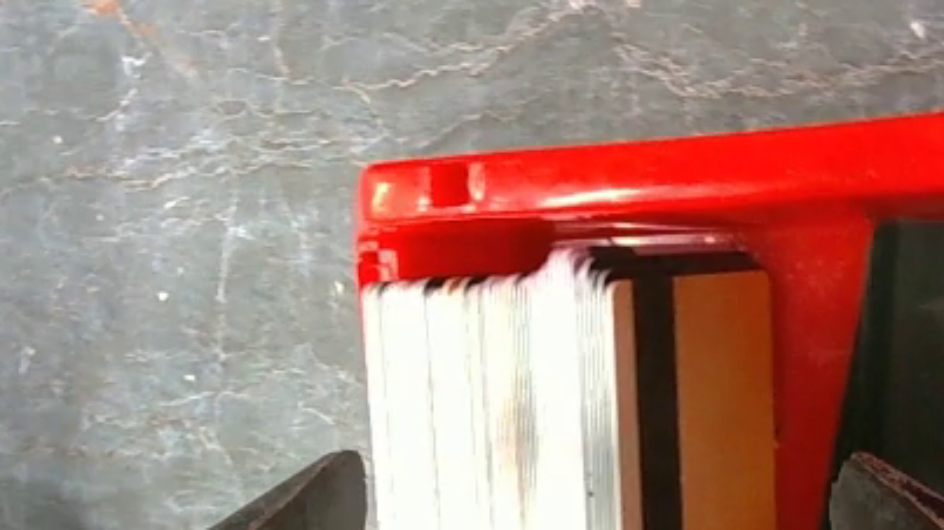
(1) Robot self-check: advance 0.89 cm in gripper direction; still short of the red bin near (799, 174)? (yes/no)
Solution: Yes
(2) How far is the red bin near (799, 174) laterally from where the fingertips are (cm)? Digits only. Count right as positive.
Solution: 2.9
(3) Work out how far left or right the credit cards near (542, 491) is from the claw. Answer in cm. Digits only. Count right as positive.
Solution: -0.9
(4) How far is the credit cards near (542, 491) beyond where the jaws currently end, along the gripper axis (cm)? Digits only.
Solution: 0.6
